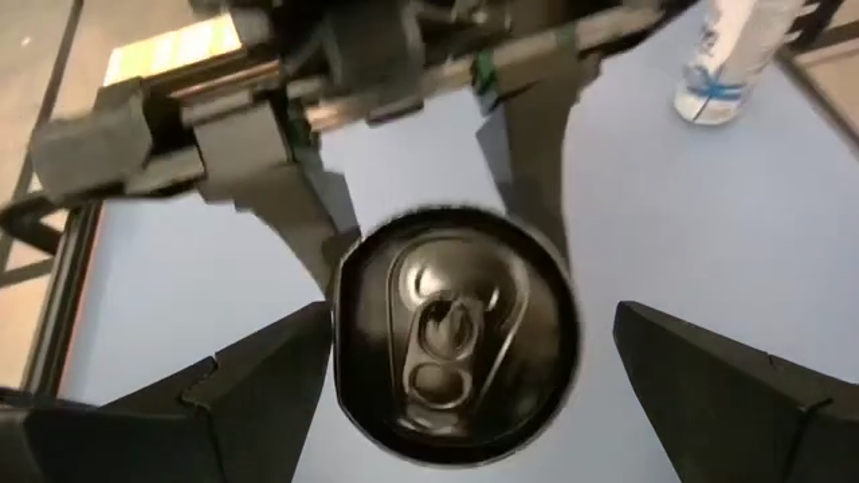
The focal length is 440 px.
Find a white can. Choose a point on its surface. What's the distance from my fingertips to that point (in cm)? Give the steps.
Where the fingertips would meet: pixel (473, 322), depth ≈ 11.0 cm
White can: pixel (746, 24), depth ≈ 32.0 cm
Forward = object depth - fingertip depth = 32.0 - 11.0 = 21.0 cm
Right of the fingertips ≈ 22.4 cm
Down from the fingertips ≈ -18.4 cm
Distance = √(forward² + right² + down²) = √(21.0² + 22.4² + (-18.4)²) = 35.8 cm
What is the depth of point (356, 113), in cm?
15.9
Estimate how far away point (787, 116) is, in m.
0.411
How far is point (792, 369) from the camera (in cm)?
6.9
